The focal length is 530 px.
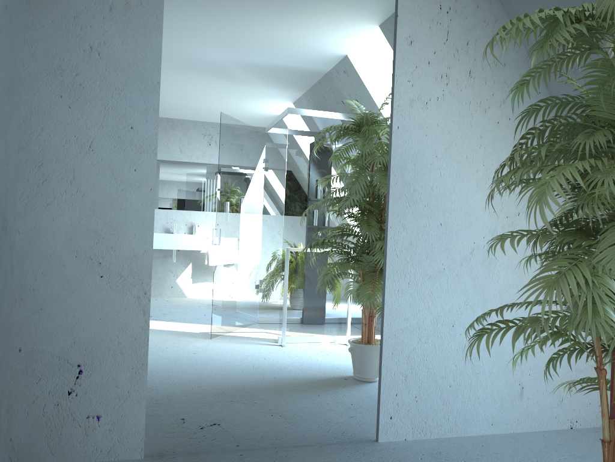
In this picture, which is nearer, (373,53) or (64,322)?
(64,322)

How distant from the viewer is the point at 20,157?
2163 mm

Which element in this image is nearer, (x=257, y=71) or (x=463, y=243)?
(x=257, y=71)

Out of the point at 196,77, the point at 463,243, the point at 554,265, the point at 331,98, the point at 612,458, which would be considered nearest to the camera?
the point at 554,265

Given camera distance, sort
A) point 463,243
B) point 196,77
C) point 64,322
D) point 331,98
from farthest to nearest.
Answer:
1. point 463,243
2. point 331,98
3. point 196,77
4. point 64,322

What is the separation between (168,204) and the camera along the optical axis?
234 cm

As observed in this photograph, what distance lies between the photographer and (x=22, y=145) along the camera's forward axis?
2.16 metres

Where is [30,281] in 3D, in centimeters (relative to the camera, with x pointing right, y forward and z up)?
(-113, 218, -21)

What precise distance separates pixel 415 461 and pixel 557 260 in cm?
132

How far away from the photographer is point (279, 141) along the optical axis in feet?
8.10

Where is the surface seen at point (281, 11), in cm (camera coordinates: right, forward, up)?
(-12, 246, 101)

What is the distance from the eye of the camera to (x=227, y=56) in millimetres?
2398

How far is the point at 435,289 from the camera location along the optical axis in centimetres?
268

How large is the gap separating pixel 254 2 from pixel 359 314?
5.05ft

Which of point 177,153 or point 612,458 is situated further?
point 177,153

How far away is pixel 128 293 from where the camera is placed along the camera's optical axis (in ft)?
7.49

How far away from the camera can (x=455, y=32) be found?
2.69 meters

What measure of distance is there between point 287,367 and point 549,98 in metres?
1.58

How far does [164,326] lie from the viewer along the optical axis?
2338 millimetres

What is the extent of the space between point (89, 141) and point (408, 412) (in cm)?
195

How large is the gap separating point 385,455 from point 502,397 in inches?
30.0

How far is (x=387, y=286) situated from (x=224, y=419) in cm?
98

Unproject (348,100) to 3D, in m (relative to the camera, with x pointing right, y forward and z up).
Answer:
(0.20, 2.56, 0.62)
